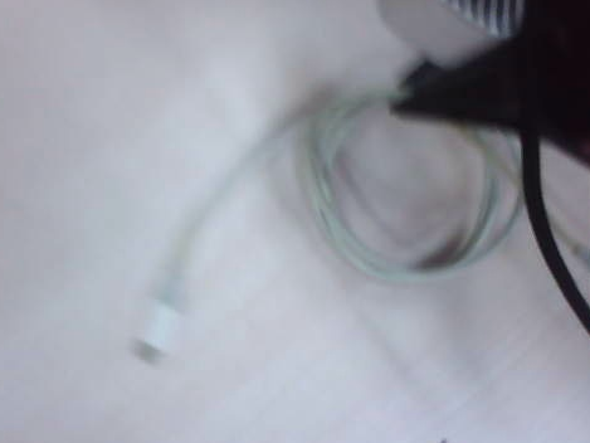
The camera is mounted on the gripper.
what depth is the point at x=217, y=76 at 243 millimeters
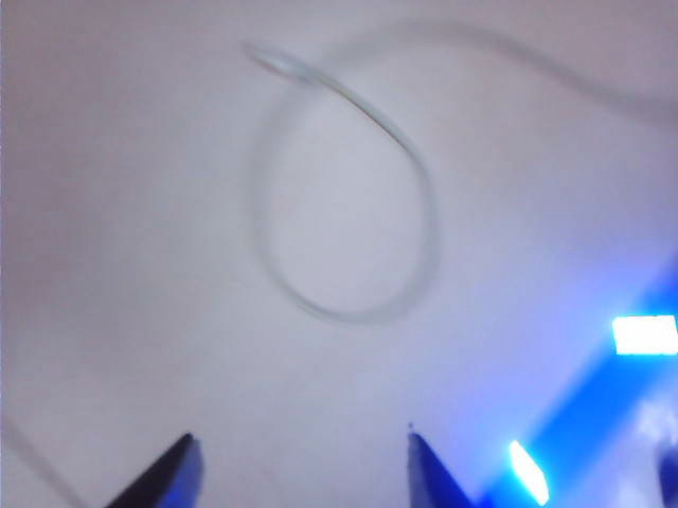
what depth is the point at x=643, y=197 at 298 millimeters
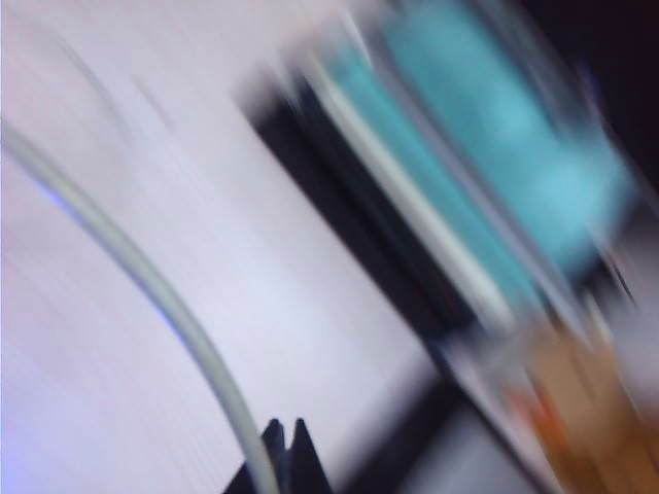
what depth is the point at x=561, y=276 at 381 millimeters
